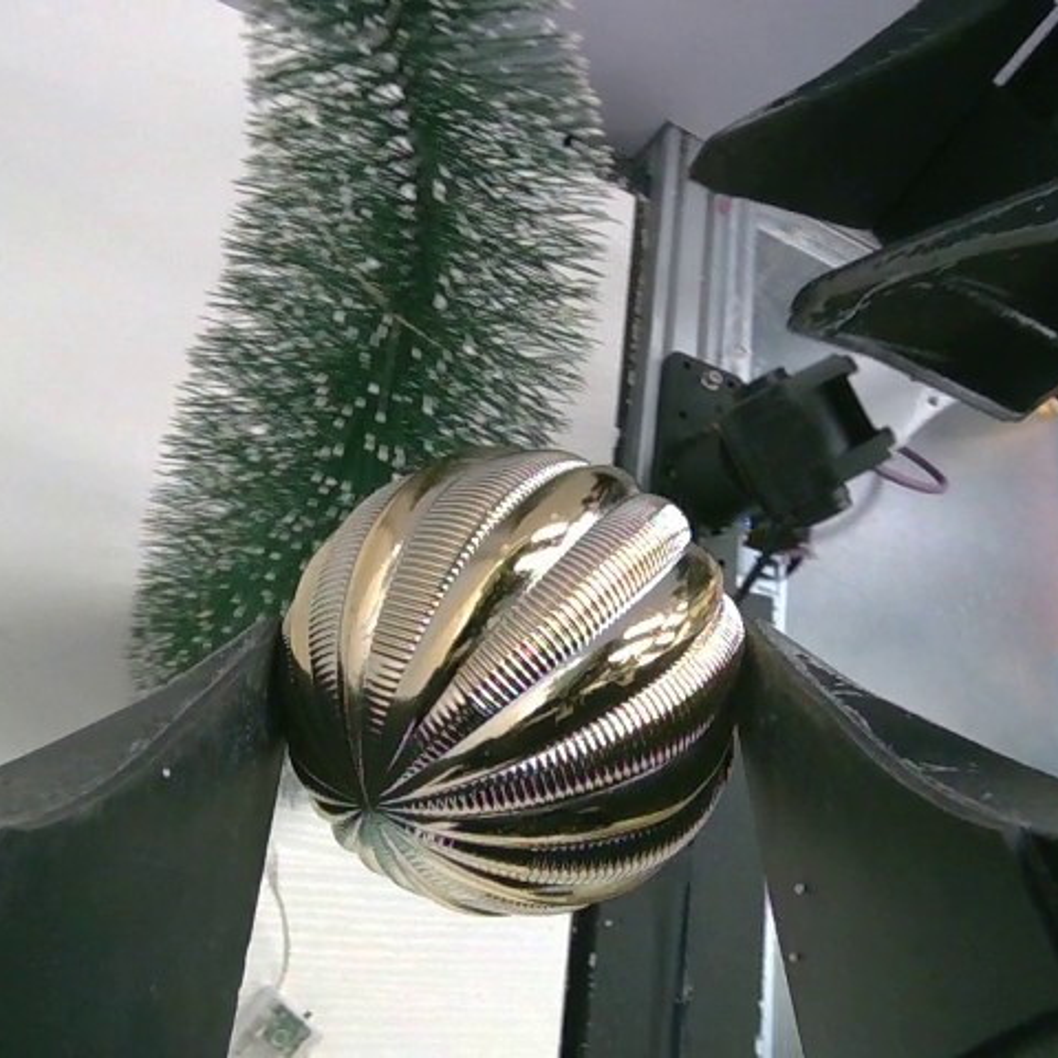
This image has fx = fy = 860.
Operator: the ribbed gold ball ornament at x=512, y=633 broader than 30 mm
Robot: Yes
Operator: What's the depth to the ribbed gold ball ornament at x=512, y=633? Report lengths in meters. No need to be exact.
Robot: About 0.12 m
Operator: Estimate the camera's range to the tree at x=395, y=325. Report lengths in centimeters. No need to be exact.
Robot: About 19 cm
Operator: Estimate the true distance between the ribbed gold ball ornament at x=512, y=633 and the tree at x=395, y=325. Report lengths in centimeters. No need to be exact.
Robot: About 10 cm
